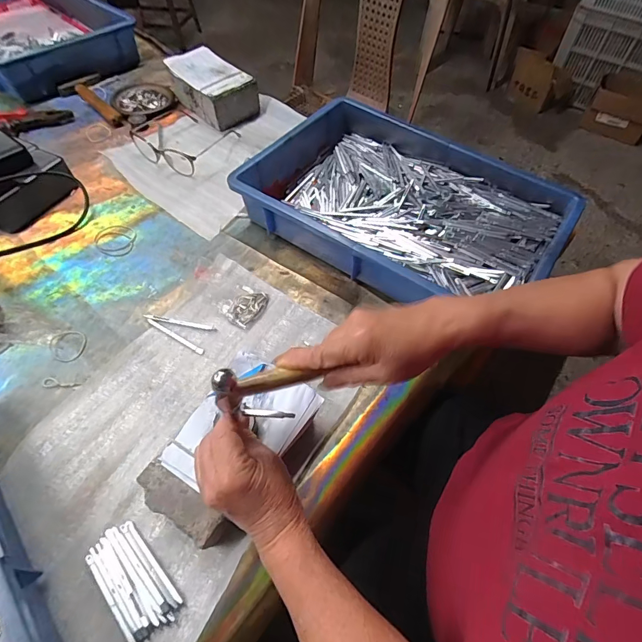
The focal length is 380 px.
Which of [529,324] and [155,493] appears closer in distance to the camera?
[529,324]

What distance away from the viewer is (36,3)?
0.934 meters

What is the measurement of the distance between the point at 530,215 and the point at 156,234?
547mm

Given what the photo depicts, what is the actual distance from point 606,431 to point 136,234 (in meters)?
0.604

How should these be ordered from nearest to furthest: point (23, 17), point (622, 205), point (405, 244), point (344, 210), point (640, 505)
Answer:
1. point (640, 505)
2. point (405, 244)
3. point (344, 210)
4. point (23, 17)
5. point (622, 205)

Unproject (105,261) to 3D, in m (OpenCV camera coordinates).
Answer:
(-0.293, -0.081, 0.555)

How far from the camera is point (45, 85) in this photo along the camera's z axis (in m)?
0.746

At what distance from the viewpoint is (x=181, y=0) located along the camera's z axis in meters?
1.949

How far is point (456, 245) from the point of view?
20.18 inches

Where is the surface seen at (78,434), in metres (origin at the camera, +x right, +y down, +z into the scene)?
(-0.245, 0.117, 0.412)

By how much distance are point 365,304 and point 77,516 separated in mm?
380

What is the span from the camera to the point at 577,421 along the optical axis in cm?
23.8

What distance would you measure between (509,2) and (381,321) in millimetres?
1790

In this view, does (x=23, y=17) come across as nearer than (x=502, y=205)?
No

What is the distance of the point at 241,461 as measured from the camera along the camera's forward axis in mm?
302

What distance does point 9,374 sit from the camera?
46.2cm

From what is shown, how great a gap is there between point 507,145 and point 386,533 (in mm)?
1524

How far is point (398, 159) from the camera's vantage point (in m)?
0.628

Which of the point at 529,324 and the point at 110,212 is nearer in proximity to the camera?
the point at 529,324

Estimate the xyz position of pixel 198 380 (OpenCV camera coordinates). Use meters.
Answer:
(-0.139, 0.069, 0.456)

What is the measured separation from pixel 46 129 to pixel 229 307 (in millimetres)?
517

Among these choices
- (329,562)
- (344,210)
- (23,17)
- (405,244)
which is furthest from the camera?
(23,17)

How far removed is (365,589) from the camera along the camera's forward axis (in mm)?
454
